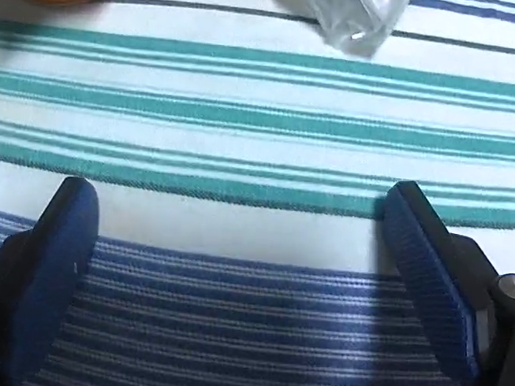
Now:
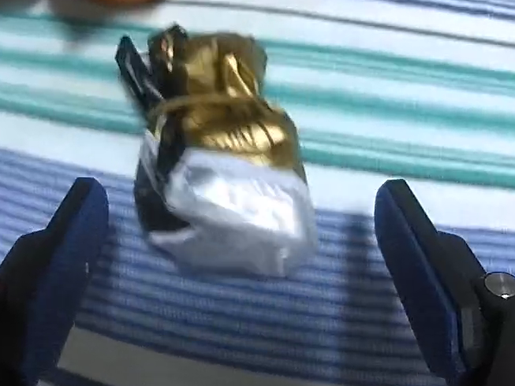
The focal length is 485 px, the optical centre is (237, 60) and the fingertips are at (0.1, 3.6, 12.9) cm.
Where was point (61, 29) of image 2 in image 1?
out of view
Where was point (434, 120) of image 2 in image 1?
[440, 144]
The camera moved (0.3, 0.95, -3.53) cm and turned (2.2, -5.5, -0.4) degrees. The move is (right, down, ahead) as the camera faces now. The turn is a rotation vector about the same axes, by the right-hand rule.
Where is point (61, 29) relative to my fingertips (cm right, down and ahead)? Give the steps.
In image 1: out of view, so can't triangulate
Estimated depth ≈ 19.1 cm
Right of the camera ≈ -7.3 cm
Down from the camera ≈ -1.3 cm
Offset = (right, down, depth) − fingertips = (-7.3, -1.3, 19.1) − (0.1, 3.6, 12.9) = (-7.4, -4.9, 6.2) cm
If I closed now, would that point be between the fingertips? no
